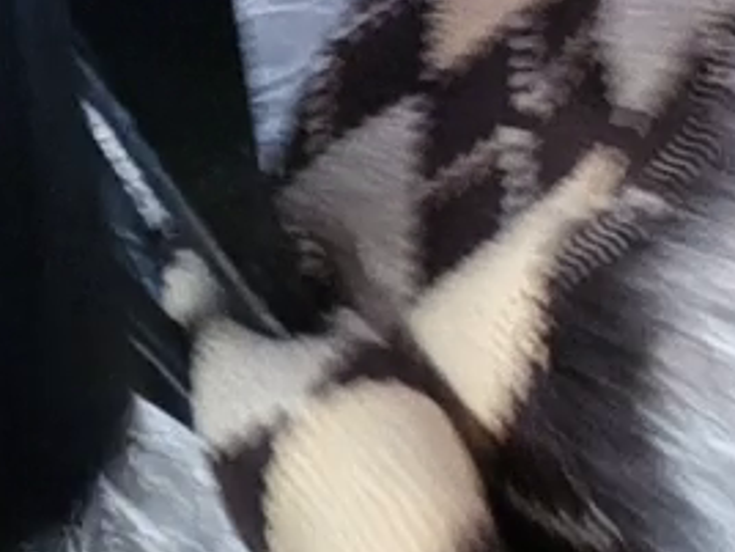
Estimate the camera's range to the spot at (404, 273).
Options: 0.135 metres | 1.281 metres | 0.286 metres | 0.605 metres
0.135 metres
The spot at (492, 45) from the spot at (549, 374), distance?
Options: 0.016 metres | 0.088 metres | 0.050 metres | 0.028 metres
0.050 metres
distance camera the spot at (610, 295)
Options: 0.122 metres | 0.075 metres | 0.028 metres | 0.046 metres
0.122 metres
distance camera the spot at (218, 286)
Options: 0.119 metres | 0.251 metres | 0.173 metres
0.119 metres
